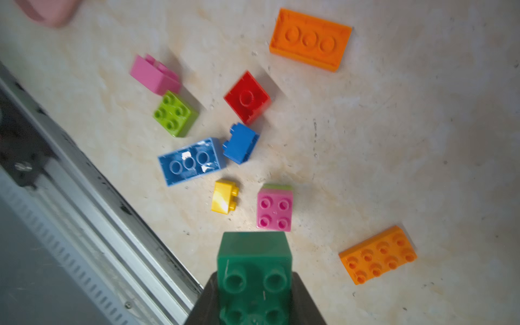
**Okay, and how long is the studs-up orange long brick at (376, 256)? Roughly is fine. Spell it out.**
Sixty-two millimetres

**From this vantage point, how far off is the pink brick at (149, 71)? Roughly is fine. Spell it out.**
One hundred seventy-four millimetres

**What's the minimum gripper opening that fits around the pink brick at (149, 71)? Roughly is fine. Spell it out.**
Twenty-six millimetres

